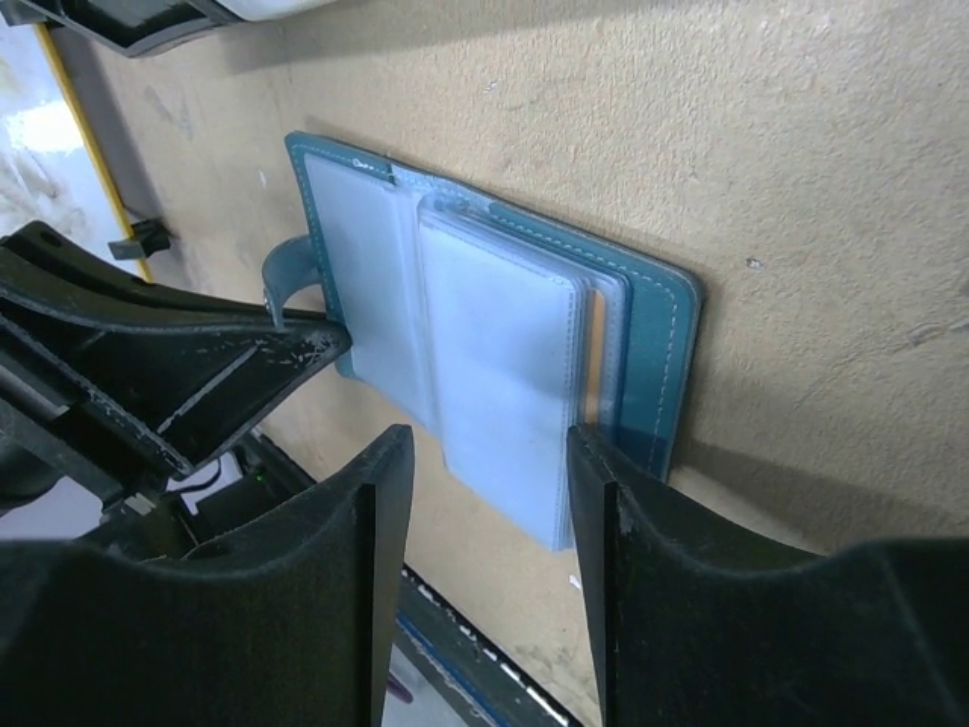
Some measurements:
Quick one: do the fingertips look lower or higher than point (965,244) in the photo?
lower
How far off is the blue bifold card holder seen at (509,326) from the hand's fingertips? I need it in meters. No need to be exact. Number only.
0.03
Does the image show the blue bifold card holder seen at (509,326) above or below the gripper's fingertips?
above
